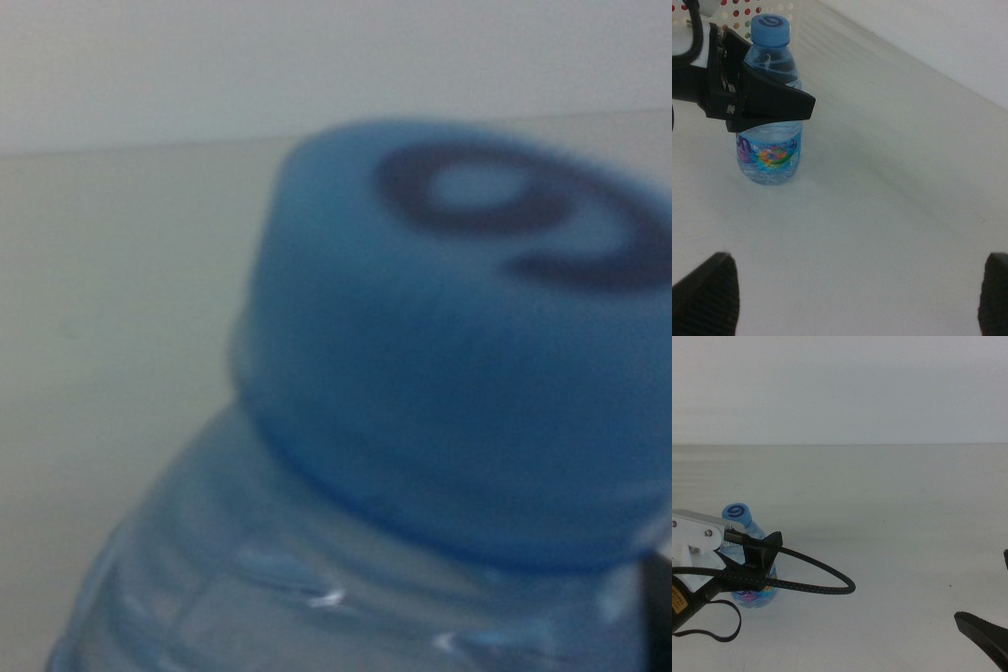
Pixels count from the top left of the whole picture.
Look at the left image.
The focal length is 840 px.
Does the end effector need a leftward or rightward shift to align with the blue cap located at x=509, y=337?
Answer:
Right
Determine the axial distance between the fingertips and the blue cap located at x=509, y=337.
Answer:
233 millimetres
